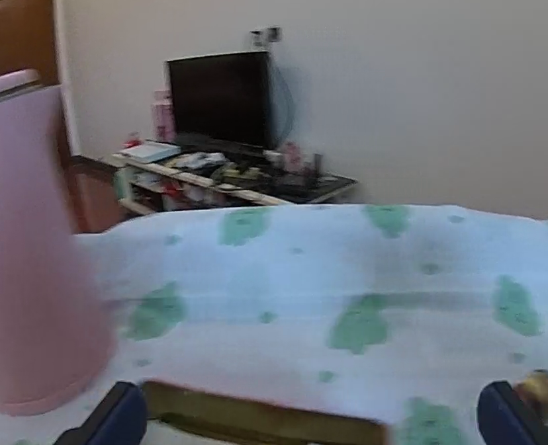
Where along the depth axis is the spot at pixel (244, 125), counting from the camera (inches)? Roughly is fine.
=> 71 in, roughly.
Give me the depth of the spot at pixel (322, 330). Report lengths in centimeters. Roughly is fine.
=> Around 31 cm.
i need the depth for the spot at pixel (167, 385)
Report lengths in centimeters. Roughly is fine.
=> I'd estimate 21 cm.
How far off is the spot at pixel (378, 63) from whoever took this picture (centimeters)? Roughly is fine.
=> Close to 139 cm.
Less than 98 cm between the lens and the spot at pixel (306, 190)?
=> No
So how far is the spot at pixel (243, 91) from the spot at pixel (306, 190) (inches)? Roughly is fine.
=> 23 in
